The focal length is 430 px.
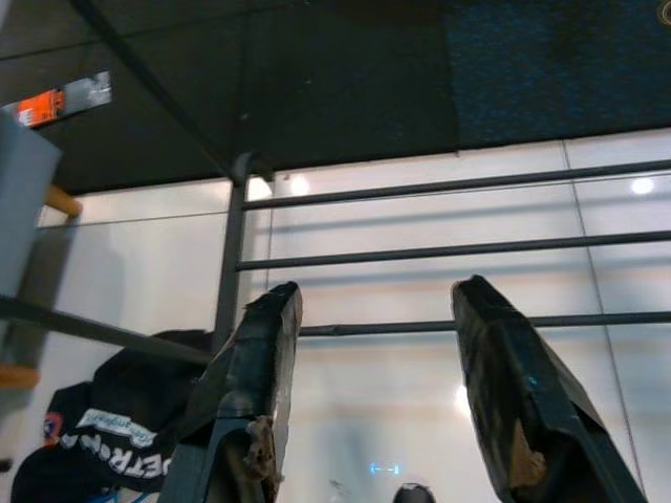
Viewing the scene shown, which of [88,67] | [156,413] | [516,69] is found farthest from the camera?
[88,67]

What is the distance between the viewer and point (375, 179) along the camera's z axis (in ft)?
2.46

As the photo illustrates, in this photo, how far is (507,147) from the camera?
0.71m

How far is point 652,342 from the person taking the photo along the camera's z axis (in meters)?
0.57

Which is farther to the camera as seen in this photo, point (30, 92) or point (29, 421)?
point (30, 92)

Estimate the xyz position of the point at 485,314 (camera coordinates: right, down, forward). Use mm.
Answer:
(29, 12, 82)

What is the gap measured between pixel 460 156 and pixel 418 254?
25.3 cm

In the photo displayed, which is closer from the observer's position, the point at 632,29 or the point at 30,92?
the point at 632,29

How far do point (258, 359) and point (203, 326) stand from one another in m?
0.68

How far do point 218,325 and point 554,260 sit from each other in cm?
49.8

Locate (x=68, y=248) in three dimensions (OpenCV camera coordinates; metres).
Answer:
(-0.535, -0.006, 0.840)

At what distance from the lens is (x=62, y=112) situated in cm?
94.3

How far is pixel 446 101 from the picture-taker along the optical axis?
75.8 centimetres

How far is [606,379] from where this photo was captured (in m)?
0.57

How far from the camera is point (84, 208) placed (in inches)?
34.10

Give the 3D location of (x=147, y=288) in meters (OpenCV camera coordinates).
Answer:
(-0.345, 0.067, 0.768)

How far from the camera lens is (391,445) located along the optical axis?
1.945 feet

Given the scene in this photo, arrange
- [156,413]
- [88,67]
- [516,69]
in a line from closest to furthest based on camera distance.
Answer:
[156,413]
[516,69]
[88,67]

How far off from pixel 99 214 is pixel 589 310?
0.89m

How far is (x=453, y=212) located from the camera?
69.4cm

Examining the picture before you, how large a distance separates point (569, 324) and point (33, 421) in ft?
2.81

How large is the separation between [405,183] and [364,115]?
0.16 m

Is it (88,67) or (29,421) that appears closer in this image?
(29,421)
